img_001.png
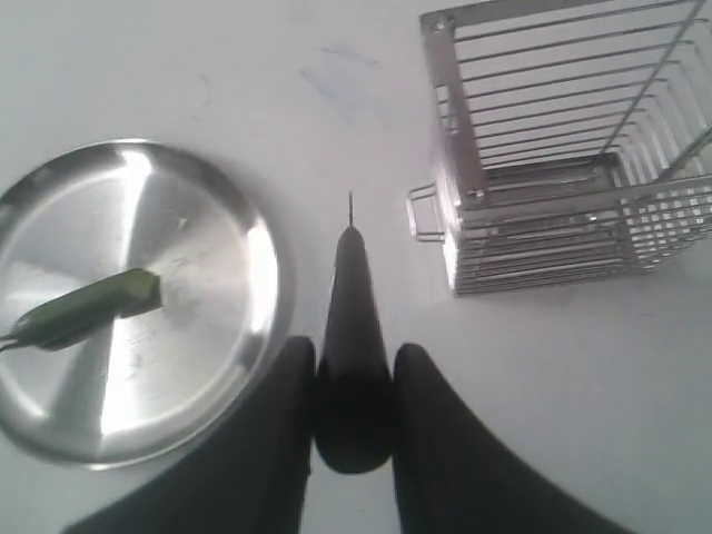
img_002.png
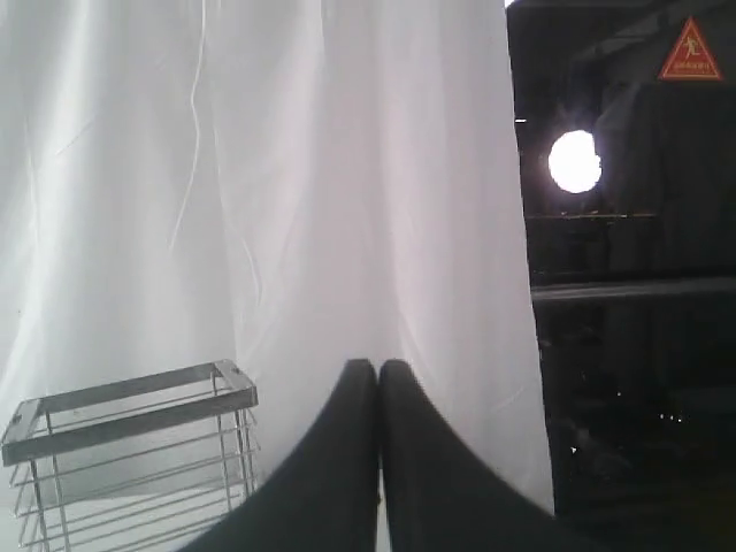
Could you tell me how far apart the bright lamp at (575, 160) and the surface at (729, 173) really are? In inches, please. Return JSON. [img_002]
{"result_in": 22.9}
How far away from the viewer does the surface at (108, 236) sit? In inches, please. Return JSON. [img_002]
{"result_in": 26.3}
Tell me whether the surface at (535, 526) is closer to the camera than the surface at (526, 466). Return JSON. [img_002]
{"result": true}
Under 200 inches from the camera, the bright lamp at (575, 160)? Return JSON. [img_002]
{"result": true}
